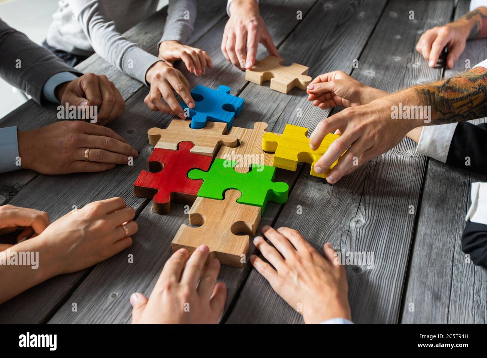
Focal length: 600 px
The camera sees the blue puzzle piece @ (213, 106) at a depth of one hundred seven centimetres.
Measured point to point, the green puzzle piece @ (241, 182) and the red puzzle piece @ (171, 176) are eleven centimetres apart.
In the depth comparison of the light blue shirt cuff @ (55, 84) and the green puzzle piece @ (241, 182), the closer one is the green puzzle piece.
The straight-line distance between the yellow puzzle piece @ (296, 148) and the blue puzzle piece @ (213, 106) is nineteen centimetres.
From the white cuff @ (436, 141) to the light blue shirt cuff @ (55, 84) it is sixty-seven centimetres.
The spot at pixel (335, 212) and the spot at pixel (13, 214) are forty-seven centimetres apart.
